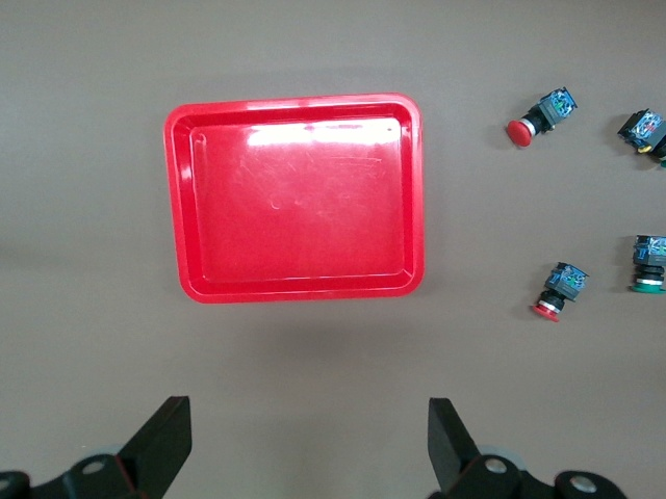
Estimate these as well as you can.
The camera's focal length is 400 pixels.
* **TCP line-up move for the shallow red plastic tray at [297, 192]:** left 1.7 inches, up 4.4 inches
